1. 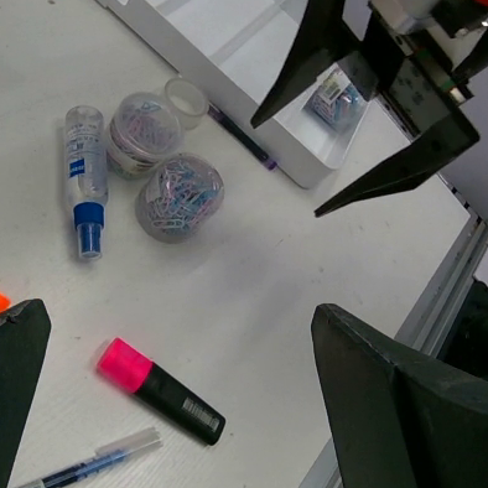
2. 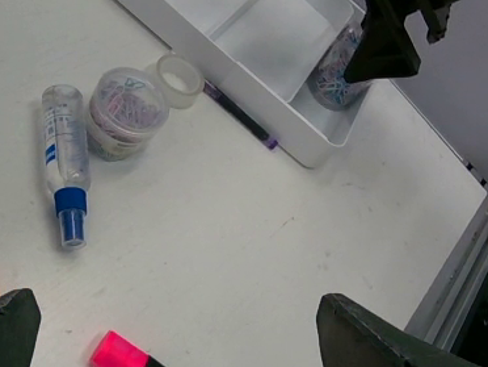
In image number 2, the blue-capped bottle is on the left.
